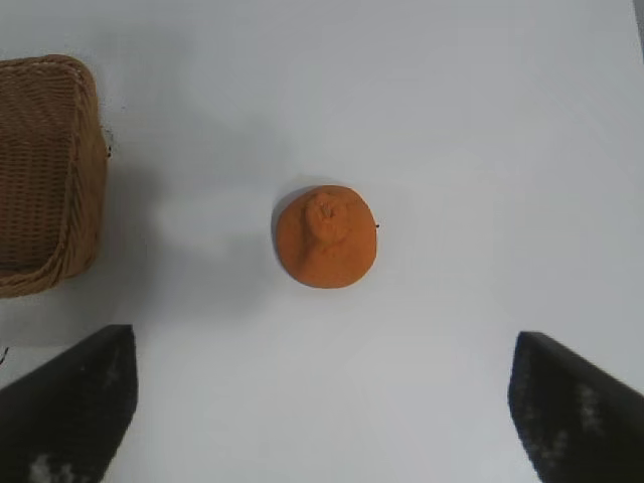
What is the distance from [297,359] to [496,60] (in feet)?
0.884

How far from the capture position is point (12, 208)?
374 millimetres

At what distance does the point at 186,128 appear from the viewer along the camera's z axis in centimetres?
39.9

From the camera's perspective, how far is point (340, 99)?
1.303 feet

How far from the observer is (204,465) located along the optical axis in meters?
0.363

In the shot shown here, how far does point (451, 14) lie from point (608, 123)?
0.470ft

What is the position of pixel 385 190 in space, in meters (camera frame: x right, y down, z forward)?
(0.045, -0.030, 0.384)

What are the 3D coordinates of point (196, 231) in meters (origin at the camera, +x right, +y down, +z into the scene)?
(-0.096, 0.001, 0.387)

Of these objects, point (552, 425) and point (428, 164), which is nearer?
point (552, 425)

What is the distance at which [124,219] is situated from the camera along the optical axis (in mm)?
391

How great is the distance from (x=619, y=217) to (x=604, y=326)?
7.9cm

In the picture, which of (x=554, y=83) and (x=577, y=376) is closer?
(x=577, y=376)

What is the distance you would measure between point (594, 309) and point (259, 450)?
255 millimetres

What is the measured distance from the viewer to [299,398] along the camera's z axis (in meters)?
0.367

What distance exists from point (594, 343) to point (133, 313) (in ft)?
1.078

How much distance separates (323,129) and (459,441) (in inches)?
9.60

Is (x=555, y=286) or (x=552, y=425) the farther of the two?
(x=555, y=286)

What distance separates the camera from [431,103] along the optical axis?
0.393 metres

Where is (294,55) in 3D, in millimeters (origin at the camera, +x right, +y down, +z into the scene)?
(-24, -136, 404)

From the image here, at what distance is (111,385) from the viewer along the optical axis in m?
0.107

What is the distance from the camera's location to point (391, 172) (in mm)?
386
